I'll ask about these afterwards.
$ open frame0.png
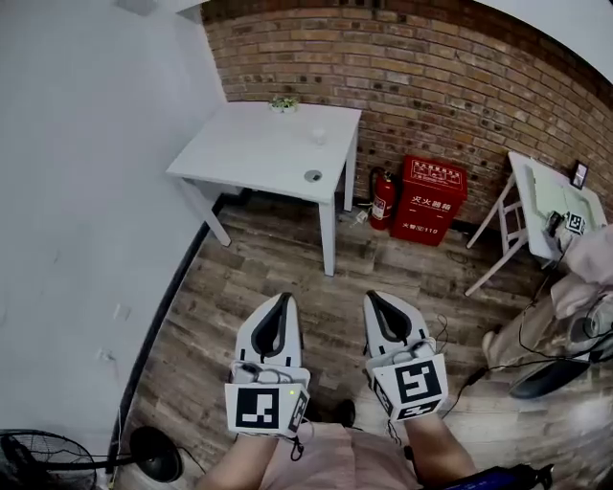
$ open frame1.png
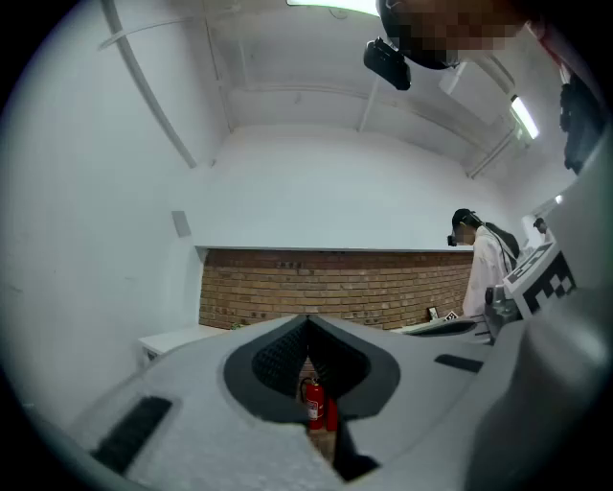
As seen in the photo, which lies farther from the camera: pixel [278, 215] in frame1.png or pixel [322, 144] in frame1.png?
pixel [322, 144] in frame1.png
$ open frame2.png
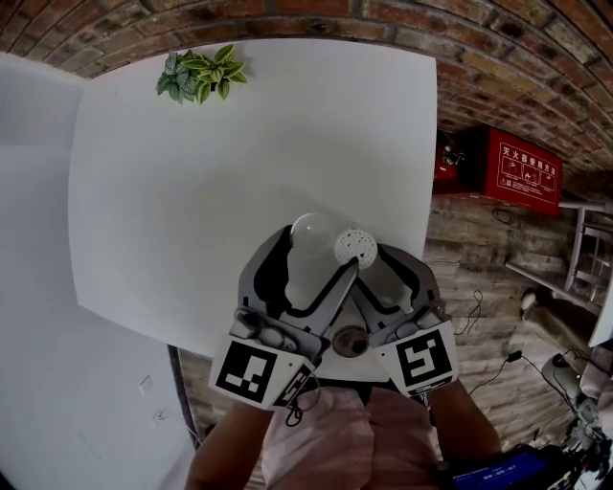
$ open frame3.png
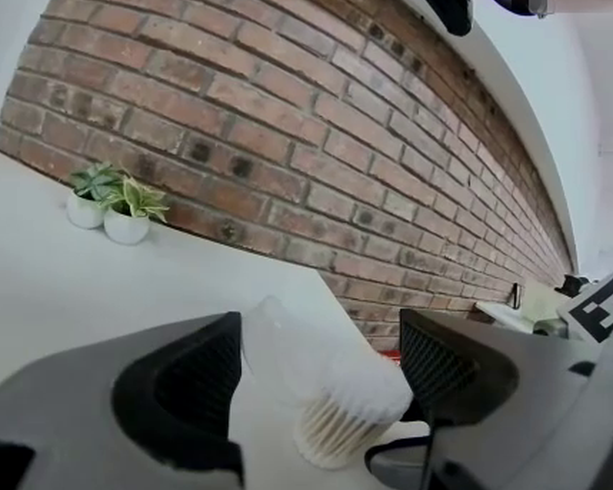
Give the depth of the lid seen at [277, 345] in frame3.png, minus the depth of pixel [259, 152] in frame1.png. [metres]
-1.20 meters
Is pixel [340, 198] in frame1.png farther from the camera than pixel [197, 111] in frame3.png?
yes
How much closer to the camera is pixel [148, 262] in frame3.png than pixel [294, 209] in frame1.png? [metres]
0.93 meters
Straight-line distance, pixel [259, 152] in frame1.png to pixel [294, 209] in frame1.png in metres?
0.91 meters
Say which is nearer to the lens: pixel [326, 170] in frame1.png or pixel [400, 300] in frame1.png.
pixel [400, 300] in frame1.png
